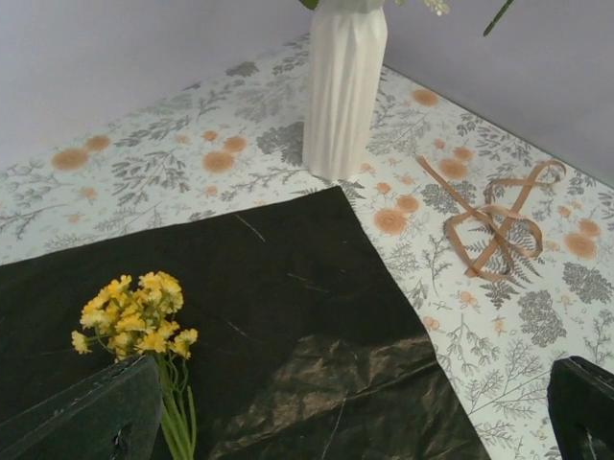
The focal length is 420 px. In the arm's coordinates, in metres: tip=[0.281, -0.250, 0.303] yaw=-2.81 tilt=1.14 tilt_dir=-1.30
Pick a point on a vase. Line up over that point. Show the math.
Vase: pixel (347, 31)
Spot straight below the gripper: below the picture
Gap right in the picture ≈ 0.007 m
Gap up in the picture ≈ 0.376 m
Picture right, in the arm's axes = (cos(yaw), sin(yaw)) = (cos(-2.81), sin(-2.81)) = (-0.946, -0.326)
Picture up, in the arm's axes = (-sin(yaw), cos(yaw)) = (0.326, -0.946)
Move = gap right · picture right + gap up · picture up = 0.007 · (-0.946, -0.326) + 0.376 · (0.326, -0.946) = (0.116, -0.358) m
New position = tip + move = (0.281, -0.250) + (0.116, -0.358) = (0.397, -0.608) m
Distance to move = √(0.116² + (-0.358)²) = 0.376 m
Lined up before moving (within 0.02 m)? 0.376 ≥ 0.02, so no
